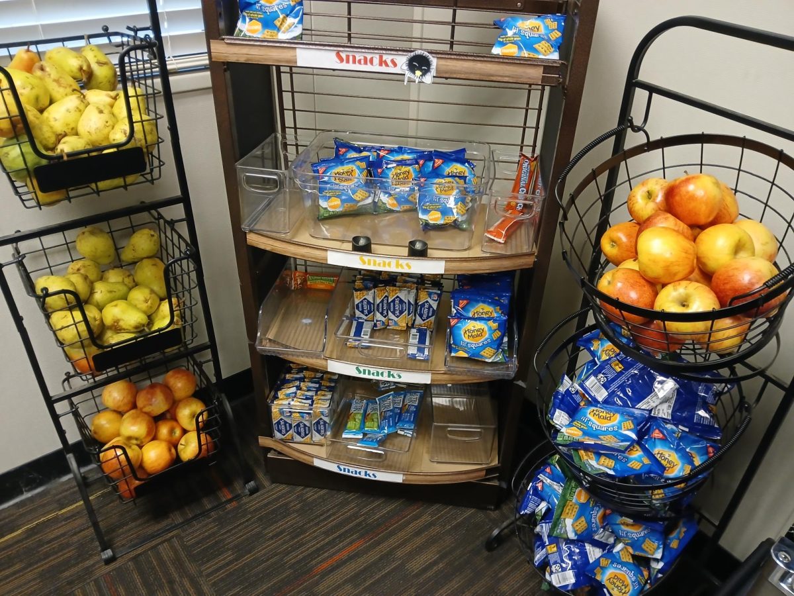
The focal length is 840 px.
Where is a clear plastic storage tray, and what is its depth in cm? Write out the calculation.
Location: (396, 220)
Edges: (295, 183), (480, 199)
Size in the image = sqrt((480 - 295)^2 + (199 - 183)^2) = 186 px
True size: about 28.8 cm
Depth = focal length * true size / size in the image = 840 * 28.8 / 186 = 130.1 cm
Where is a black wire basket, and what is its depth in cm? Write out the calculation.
Location: (632, 488)
Edges: (535, 369), (702, 485)
Size in the image = sqrt((702 - 535)^2 + (485 - 369)^2) = 203 px
True size: about 28.4 cm
Depth = focal length * true size / size in the image = 840 * 28.4 / 203 = 117.5 cm
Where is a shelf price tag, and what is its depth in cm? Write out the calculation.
Location: (385, 262)
Edges: (328, 257), (444, 267)
Size in the image = sqrt((444 - 328)^2 + (267 - 257)^2) = 116 px
True size: about 17.2 cm
Depth = focal length * true size / size in the image = 840 * 17.2 / 116 = 124.6 cm
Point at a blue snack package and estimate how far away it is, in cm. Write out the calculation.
Location: (627, 384)
Edges: (583, 378), (675, 390)
Size in the image = sqrt((675 - 583)^2 + (390 - 378)^2) = 93 px
True size: about 13.1 cm
Depth = focal length * true size / size in the image = 840 * 13.1 / 93 = 118.3 cm
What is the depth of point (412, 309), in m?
1.409
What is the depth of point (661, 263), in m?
0.981
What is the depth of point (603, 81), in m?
1.328
